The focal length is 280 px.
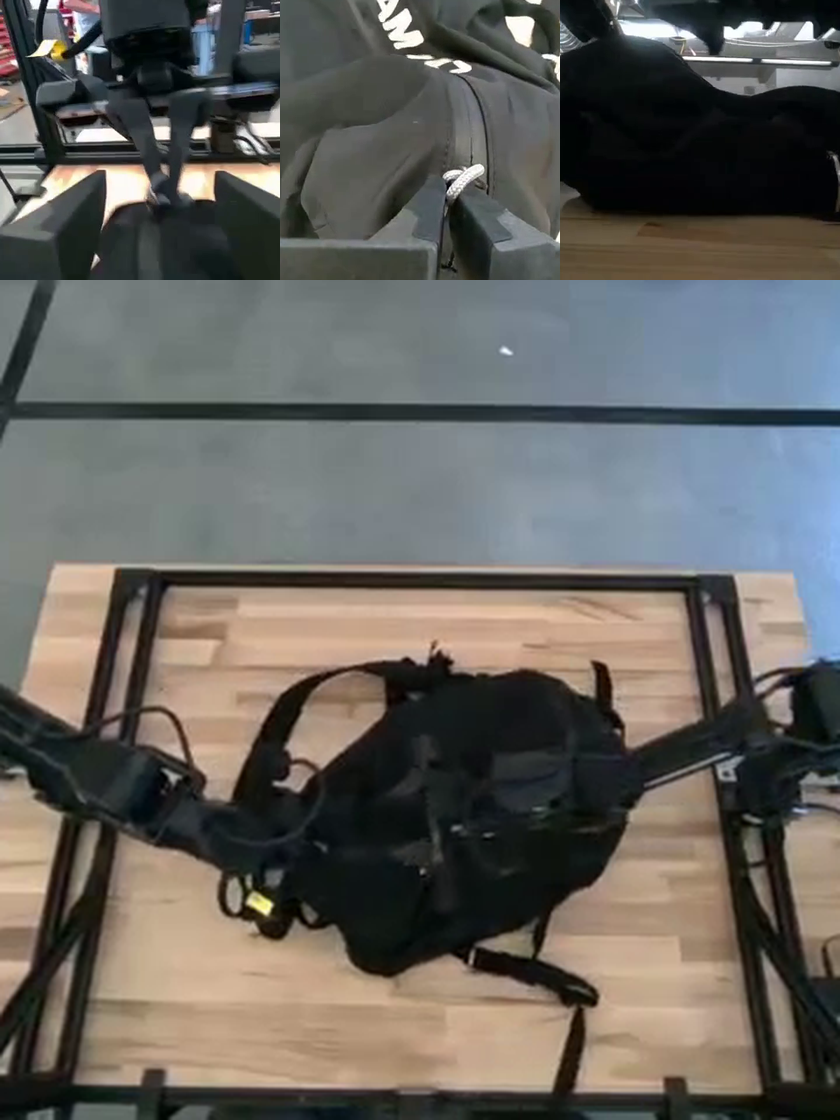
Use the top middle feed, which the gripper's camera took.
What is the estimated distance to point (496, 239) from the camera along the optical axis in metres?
0.060

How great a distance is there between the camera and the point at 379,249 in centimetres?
3.5

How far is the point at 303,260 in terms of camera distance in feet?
0.113

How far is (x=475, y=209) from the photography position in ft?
0.247

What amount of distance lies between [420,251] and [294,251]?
0.053ft

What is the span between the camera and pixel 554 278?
0.036 m

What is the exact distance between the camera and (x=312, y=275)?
0.035 meters

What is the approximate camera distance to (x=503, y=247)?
0.183 ft

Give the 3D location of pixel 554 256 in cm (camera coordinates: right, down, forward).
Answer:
(1.8, 1.5, 3.6)

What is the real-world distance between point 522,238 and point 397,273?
0.119 feet

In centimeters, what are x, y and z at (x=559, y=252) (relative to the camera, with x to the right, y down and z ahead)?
(1.8, 1.5, 3.5)

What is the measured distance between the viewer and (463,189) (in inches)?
3.58

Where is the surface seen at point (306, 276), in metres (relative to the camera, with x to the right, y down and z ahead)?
(-0.015, 0.018, 0.035)

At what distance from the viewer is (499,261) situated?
53 millimetres
